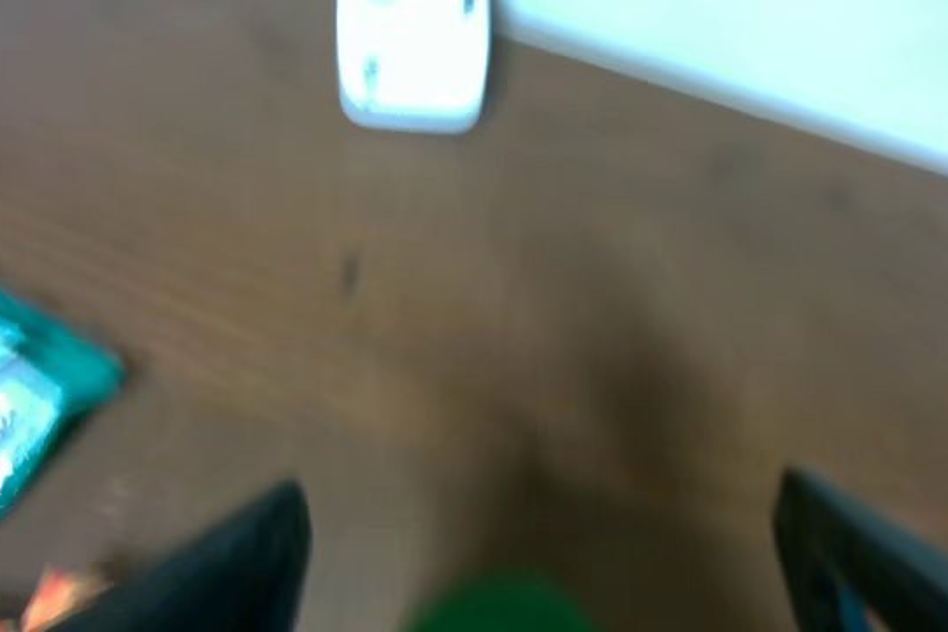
What lateral offset do the fingertips have to make up to be aligned with the green packet at (46, 374)?
Roughly 0.20 meters to the left.
How far should I advance the hand so its fingertips are level with the green packet at (46, 374)?
Close to 0.13 meters.
